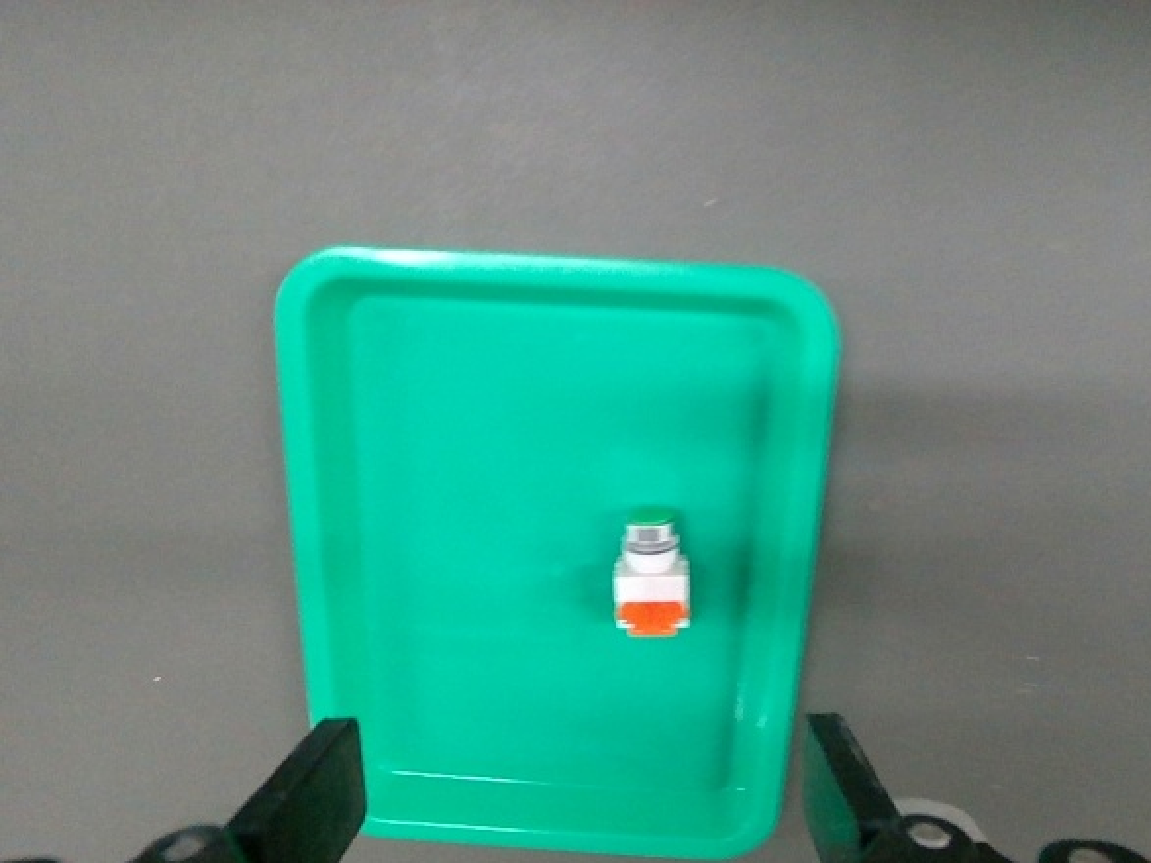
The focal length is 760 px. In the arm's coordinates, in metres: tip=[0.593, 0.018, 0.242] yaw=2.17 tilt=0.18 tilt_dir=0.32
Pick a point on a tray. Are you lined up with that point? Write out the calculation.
Tray: pixel (473, 393)
Going straight down, the gripper lands at: (635, 479)
Gap right in the picture ≈ -0.081 m
Gap up in the picture ≈ 0.047 m
Picture right, in the arm's axes = (cos(yaw), sin(yaw)) = (cos(2.17), sin(2.17)) = (-0.564, 0.826)
Picture up, in the arm's axes = (-sin(yaw), cos(yaw)) = (-0.826, -0.564)
Move = gap right × picture right + gap up × picture up = -0.081 × (-0.564, 0.826) + 0.047 × (-0.826, -0.564) = (0.007, -0.093) m
Goal = tip + move = (0.593, 0.018) + (0.007, -0.093) = (0.600, -0.075) m
Length of the move = √(0.007² + (-0.093)²) = 0.093 m
Lined up (within 0.02 m)? 0.093 ≥ 0.02, so no
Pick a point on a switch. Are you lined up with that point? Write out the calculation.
Switch: pixel (653, 577)
Going straight down, the gripper lands at: (635, 479)
Gap right in the picture ≈ 0.010 m
Gap up in the picture ≈ -0.044 m
Picture right, in the arm's axes = (cos(yaw), sin(yaw)) = (cos(2.17), sin(2.17)) = (-0.564, 0.826)
Picture up, in the arm's axes = (-sin(yaw), cos(yaw)) = (-0.826, -0.564)
Move = gap right × picture right + gap up × picture up = 0.010 × (-0.564, 0.826) + (-0.044) × (-0.826, -0.564) = (0.031, 0.033) m
Goal = tip + move = (0.593, 0.018) + (0.031, 0.033) = (0.624, 0.051) m
Length of the move = √(0.031² + 0.033²) = 0.045 m
Lined up (within 0.02 m)? 0.045 ≥ 0.02, so no
